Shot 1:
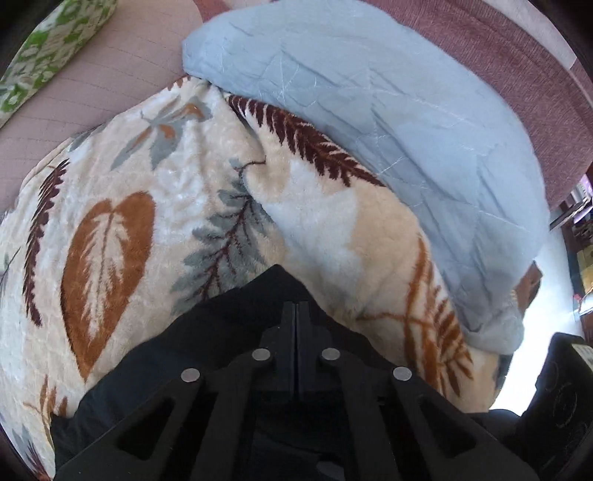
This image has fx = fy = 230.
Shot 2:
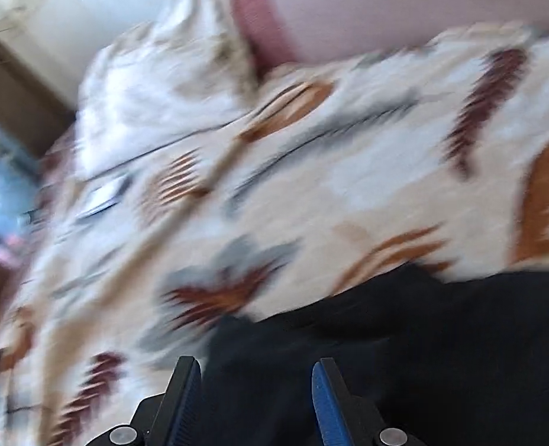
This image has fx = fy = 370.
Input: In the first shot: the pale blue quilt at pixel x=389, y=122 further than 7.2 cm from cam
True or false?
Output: true
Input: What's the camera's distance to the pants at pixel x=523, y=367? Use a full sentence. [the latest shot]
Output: The pants at pixel x=523, y=367 have a depth from the camera of 14.3 cm.
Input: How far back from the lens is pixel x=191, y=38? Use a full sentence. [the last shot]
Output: Pixel x=191, y=38 appears at a camera distance of 54.9 cm.
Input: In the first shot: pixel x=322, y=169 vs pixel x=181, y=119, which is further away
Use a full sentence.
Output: Between pixel x=322, y=169 and pixel x=181, y=119, the one lying at greater depth is pixel x=181, y=119.
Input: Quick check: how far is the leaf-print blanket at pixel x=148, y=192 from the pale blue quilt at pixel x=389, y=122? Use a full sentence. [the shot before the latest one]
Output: The direct distance between the leaf-print blanket at pixel x=148, y=192 and the pale blue quilt at pixel x=389, y=122 works out to 22.7 cm.
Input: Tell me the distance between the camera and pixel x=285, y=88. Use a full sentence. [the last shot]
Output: The picture puts pixel x=285, y=88 at a depth of 50.3 cm.
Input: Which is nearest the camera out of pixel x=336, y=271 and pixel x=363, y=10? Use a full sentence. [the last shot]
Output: Of pixel x=336, y=271 and pixel x=363, y=10, the lower depth value goes to pixel x=336, y=271.
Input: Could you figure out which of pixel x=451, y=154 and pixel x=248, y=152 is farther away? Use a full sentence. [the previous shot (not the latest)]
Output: Between pixel x=451, y=154 and pixel x=248, y=152, the one lying at greater depth is pixel x=248, y=152.
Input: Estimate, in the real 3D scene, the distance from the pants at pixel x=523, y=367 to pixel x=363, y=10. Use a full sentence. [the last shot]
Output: Pixel x=363, y=10 lies at a distance from the pants at pixel x=523, y=367 of about 46.3 cm.
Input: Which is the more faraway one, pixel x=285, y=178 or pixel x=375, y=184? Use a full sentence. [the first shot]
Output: Given pixel x=285, y=178 and pixel x=375, y=184, the farther one from the lens is pixel x=285, y=178.
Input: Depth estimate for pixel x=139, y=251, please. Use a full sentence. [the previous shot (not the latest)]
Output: The depth of pixel x=139, y=251 is 16.0 cm.
